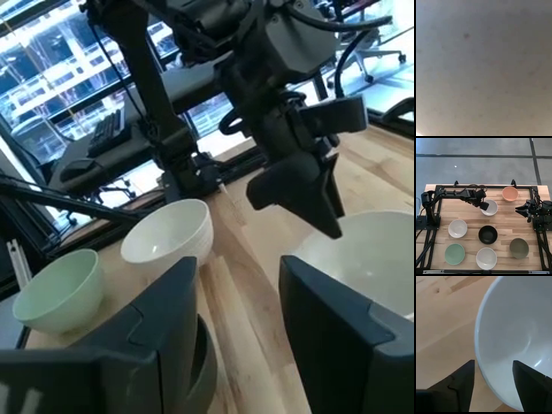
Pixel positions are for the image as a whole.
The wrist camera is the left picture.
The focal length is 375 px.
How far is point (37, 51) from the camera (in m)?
3.442
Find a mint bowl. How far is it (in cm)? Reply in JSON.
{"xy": [59, 285], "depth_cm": 63.6}
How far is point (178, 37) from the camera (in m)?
0.371
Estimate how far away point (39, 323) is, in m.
0.536
